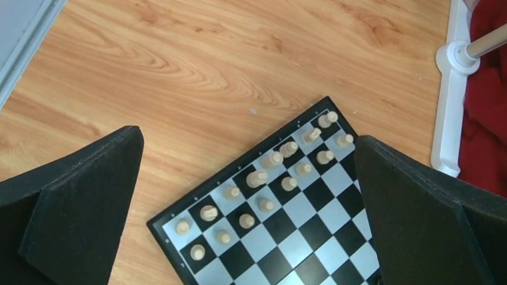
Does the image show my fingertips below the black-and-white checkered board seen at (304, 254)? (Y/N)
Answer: N.
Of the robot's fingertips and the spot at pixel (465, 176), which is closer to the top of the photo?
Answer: The robot's fingertips.
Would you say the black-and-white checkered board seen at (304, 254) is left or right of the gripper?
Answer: Right.
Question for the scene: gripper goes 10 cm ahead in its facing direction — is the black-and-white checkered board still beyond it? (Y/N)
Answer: N.
